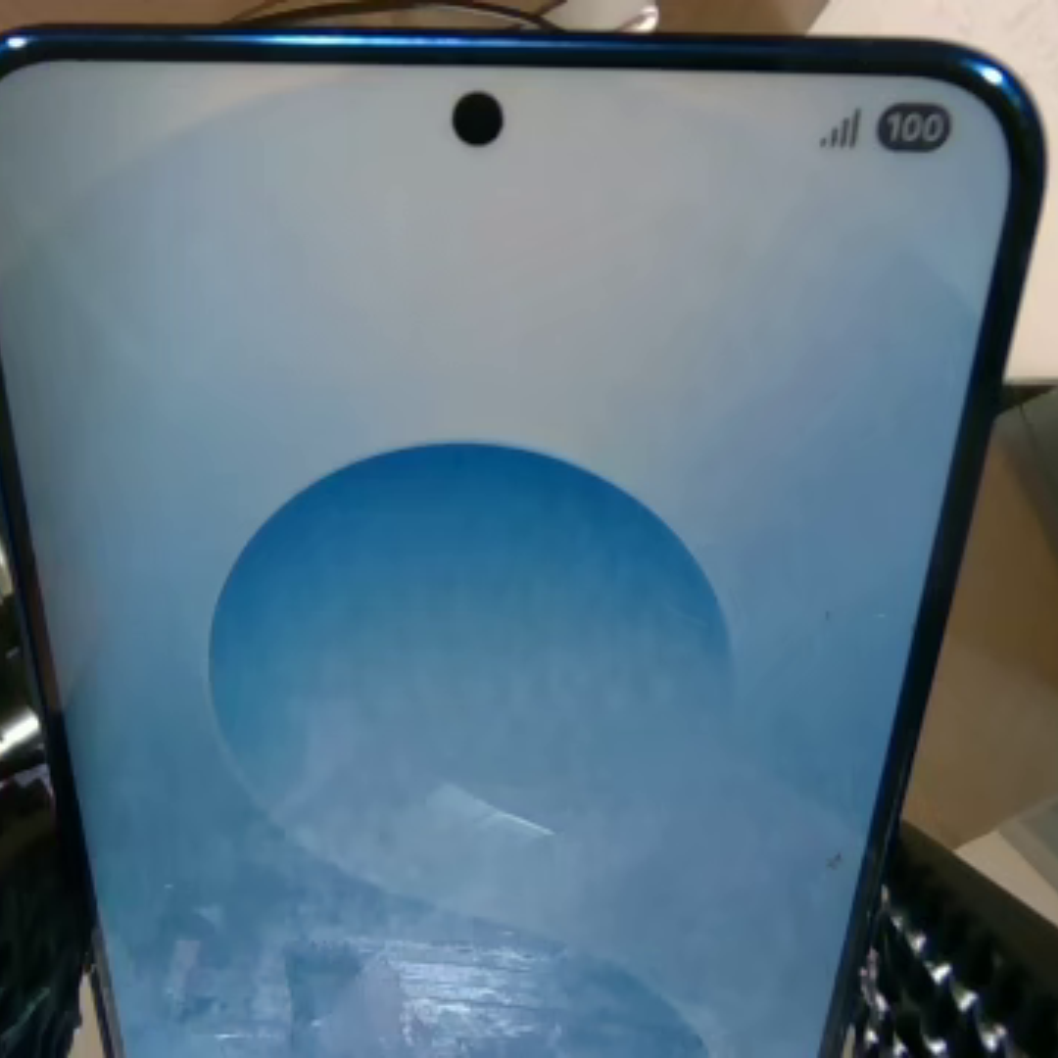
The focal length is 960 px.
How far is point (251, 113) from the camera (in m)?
0.065
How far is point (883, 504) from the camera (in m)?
0.073
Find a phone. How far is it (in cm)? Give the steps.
Pixel: (489, 327)
Endpoints: (10, 543), (962, 543)
Apparent size = 962 - 10 = 952 px
Physical size ≈ 7.5 cm
Distance = focal length · physical size / apparent size = 960 · 7.5 / 952 = 7.6 cm
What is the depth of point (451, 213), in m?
0.067
